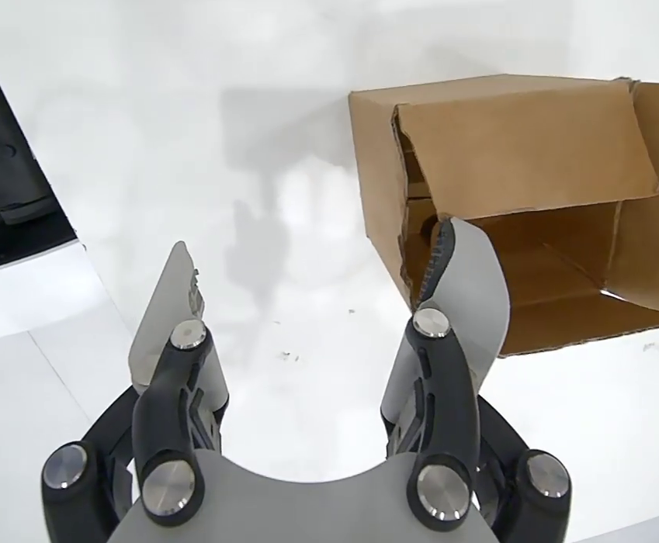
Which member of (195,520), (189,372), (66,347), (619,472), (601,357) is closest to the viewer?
(195,520)

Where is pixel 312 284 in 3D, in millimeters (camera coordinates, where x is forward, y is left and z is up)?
(230, 13, -10)

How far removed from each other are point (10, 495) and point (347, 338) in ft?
5.89

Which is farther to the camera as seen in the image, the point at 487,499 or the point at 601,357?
the point at 601,357

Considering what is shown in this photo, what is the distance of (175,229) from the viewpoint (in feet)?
0.67

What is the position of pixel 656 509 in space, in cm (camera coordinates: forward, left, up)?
(41.2, -36.8, -27.0)

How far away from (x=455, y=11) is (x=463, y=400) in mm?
174

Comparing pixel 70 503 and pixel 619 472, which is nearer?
pixel 70 503

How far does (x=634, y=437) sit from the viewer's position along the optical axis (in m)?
0.34

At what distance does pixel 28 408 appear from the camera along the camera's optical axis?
116.0cm

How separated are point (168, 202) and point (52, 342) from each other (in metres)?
1.13

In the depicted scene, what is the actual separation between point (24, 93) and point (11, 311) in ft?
1.92

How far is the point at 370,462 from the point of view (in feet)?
1.05

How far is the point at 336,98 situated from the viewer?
178mm

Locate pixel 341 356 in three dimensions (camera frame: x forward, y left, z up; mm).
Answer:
(260, -5, -60)

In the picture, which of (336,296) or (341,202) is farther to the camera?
(336,296)

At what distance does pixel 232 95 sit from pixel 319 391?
0.666 feet

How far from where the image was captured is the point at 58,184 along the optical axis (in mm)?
187

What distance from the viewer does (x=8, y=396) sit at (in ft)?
3.71

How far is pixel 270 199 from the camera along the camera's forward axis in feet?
0.66

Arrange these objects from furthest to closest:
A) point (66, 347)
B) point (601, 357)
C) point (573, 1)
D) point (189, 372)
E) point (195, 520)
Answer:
point (66, 347) → point (601, 357) → point (573, 1) → point (189, 372) → point (195, 520)

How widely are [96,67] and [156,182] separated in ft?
0.20

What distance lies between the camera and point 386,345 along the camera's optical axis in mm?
260
